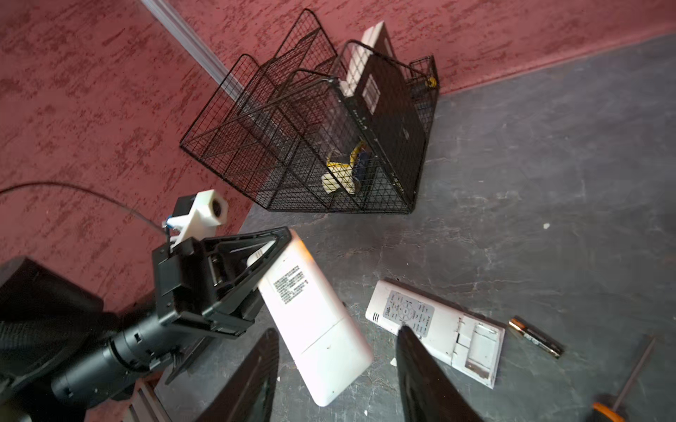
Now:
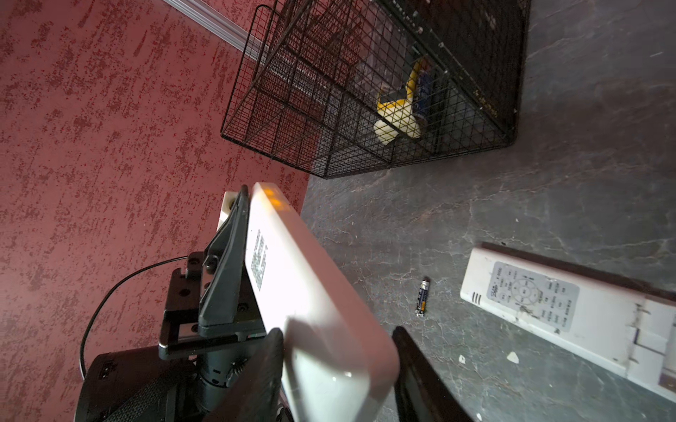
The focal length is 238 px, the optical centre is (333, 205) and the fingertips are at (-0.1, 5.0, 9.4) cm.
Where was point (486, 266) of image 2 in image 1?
[385, 293]
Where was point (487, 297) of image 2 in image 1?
[383, 316]
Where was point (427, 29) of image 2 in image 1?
[369, 128]
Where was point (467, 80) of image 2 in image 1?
[388, 164]
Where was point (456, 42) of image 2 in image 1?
[384, 140]
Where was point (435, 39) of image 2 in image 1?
[372, 136]
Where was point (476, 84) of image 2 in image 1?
[393, 169]
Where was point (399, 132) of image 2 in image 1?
[340, 186]
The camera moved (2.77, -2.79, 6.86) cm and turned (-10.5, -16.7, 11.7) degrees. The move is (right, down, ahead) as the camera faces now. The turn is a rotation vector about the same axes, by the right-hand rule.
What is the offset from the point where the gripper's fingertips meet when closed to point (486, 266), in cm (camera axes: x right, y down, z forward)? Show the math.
Same point in image 1: (385, 293)
Lens distortion: small, but non-square pixels can throw off triangulation
Depth ≈ 23.9 cm
Right of the camera ≈ 15.4 cm
Down from the camera ≈ 5.8 cm
From the fingertips = (right, down, depth) - fingertips = (15.4, 5.8, 23.9) - (-0.1, 5.0, 9.4) = (15.5, 0.8, 14.5) cm
Is that point where the fingertips would close? no
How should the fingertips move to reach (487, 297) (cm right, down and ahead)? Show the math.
Same point in image 1: (383, 316)
Lens distortion: small, but non-square pixels can throw off triangulation
Depth ≈ 23.1 cm
Right of the camera ≈ 15.0 cm
Down from the camera ≈ 8.4 cm
From the fingertips = (right, down, depth) - fingertips = (15.0, 8.4, 23.1) - (-0.1, 5.0, 9.4) = (15.1, 3.4, 13.7) cm
Is that point where the fingertips would close? no
